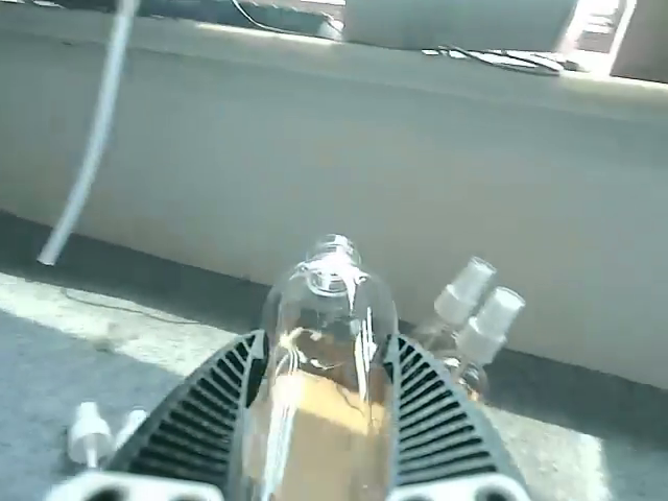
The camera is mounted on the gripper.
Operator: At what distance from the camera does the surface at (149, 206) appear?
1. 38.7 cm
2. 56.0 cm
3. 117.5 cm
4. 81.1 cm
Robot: 2
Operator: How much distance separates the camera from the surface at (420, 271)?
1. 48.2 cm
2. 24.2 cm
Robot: 1
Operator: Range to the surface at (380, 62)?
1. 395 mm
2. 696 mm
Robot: 1
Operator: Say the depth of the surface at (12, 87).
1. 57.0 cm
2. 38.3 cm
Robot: 1
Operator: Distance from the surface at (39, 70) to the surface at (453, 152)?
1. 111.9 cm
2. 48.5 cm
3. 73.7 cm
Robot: 2
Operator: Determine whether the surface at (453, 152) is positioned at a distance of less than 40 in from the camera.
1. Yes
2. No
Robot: 1
